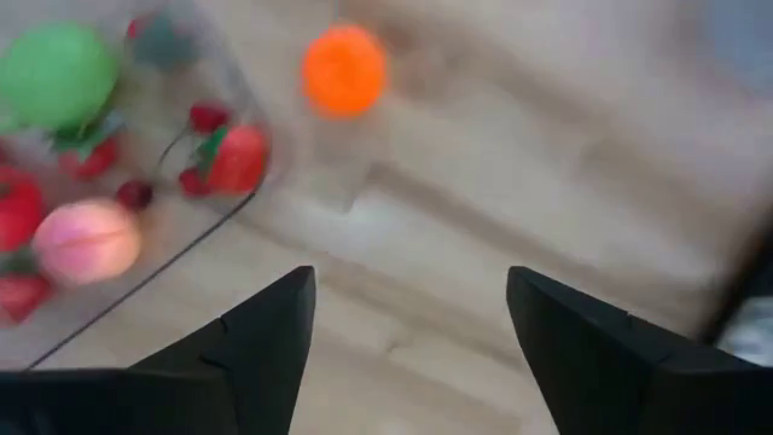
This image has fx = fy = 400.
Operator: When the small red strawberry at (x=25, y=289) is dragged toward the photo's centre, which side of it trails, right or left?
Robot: Left
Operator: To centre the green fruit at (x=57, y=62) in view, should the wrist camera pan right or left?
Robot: Left
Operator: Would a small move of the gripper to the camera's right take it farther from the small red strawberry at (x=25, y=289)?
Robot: Yes
